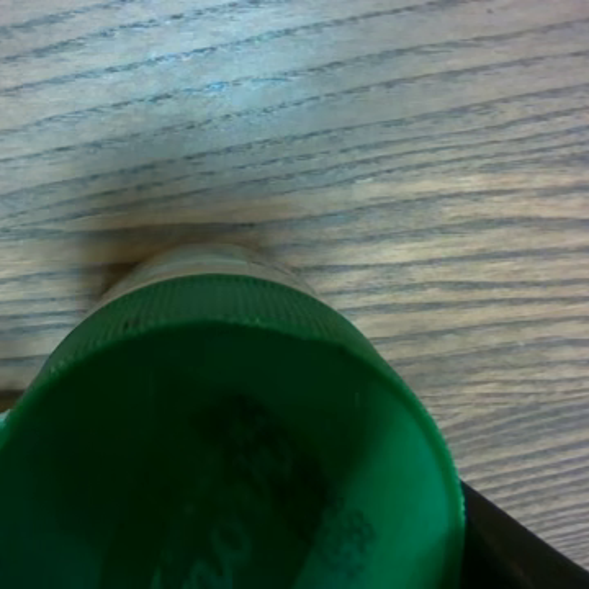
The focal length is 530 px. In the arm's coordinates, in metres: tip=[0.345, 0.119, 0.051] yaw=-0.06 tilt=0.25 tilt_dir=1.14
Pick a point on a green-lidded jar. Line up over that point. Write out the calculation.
Green-lidded jar: at (220, 457)
Where the gripper would land: (209, 376)
Gap right in the image ≈ -0.003 m
Gap up in the image ≈ 0.021 m (measured in the arm's xy plane; from this camera angle, the point appears below the landing spot)
Image right, in the arm's axes = (cos(yaw), sin(yaw)) = (cos(-0.06), sin(-0.06)) = (0.998, -0.060)
Image up, in the arm's axes = (-sin(yaw), cos(yaw)) = (0.060, 0.998)
Move = gap right × image right + gap up × image up = -0.003 × (0.998, -0.060) + 0.021 × (0.060, 0.998) = (-0.002, 0.021) m
Target = tip + move = (0.345, 0.119) + (-0.002, 0.021) = (0.343, 0.140) m
Distance to move = √((-0.002)² + 0.021²) = 0.021 m
Lined up to begin with (within 0.02 m)? 0.021 ≥ 0.02, so no
